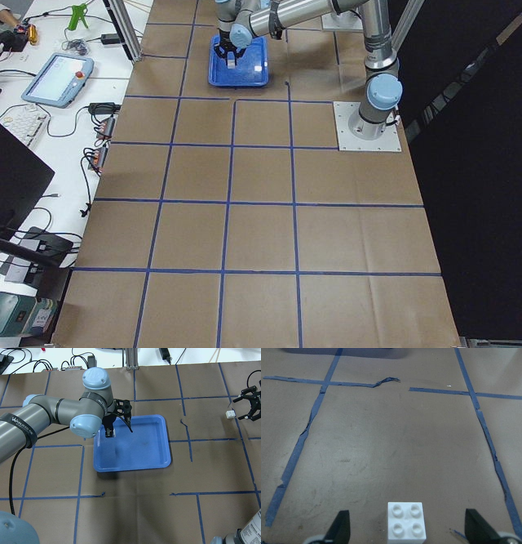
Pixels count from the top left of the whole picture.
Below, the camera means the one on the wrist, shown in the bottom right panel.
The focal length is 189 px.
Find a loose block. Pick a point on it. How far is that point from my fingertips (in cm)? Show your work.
Where the fingertips would meet: at (406, 514), depth ≈ 16.0 cm
Loose block: at (407, 520), depth ≈ 16.4 cm
Ahead = object depth − fingertip depth = 16.4 − 16.0 = 0.4 cm
Right of the fingertips ≈ 0.1 cm
Down from the fingertips ≈ 0.6 cm
Distance = √(ahead² + right² + down²) = √(0.4² + 0.1² + 0.6²) = 0.7 cm
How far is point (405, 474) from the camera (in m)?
0.215
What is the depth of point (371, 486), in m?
0.203
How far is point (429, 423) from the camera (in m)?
0.268
